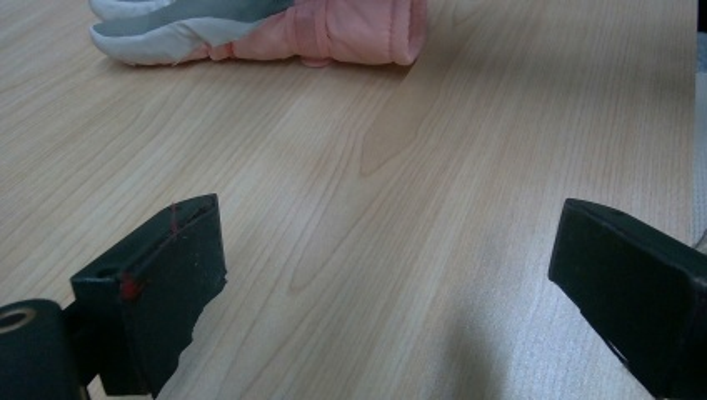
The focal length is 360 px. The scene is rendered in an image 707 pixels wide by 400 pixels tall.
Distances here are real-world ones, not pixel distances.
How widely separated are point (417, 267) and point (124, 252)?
0.10m

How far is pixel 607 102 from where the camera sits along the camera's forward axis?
0.18 metres

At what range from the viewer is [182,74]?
0.21 metres

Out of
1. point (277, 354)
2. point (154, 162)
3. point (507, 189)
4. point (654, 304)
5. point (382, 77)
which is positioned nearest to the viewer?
point (654, 304)

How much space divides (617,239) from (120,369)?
0.318 feet

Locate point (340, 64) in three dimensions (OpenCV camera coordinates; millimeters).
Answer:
(-7, -78, 207)

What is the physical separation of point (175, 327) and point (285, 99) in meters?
0.14

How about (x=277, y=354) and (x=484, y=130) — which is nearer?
(x=277, y=354)

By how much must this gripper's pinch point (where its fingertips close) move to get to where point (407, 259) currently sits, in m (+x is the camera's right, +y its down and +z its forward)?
(0.011, 0.015, 0.024)

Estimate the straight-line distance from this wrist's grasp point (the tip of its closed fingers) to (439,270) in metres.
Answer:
0.04

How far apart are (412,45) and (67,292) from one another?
19.1 centimetres

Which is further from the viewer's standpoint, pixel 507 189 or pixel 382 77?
pixel 382 77

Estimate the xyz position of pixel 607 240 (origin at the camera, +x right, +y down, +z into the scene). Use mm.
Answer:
(53, 8, 75)

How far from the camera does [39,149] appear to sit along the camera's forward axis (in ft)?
0.60

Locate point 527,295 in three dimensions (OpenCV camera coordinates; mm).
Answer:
(62, 34, 127)

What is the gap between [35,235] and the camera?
0.15 m

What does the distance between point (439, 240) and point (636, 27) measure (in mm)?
189

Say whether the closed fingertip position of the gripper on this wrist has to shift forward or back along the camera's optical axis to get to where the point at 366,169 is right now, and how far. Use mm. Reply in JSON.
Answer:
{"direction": "forward", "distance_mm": 50}

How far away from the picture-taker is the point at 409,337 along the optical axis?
0.12 meters

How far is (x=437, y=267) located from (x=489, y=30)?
0.16m

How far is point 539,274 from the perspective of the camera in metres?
0.13

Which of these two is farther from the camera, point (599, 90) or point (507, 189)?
point (599, 90)

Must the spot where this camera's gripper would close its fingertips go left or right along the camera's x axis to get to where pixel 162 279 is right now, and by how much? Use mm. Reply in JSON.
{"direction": "left", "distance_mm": 46}

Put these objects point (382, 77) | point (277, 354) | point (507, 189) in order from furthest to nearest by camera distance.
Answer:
point (382, 77) > point (507, 189) > point (277, 354)

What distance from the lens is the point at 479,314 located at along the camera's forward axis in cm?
12.5

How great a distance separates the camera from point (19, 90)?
0.700 ft

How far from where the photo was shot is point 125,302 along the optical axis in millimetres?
59
